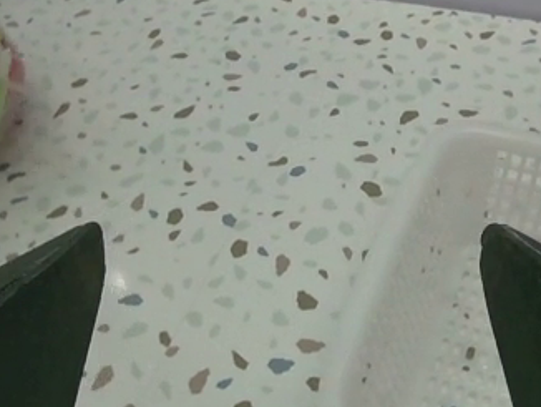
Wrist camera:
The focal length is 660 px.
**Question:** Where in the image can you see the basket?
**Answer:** (409,309)

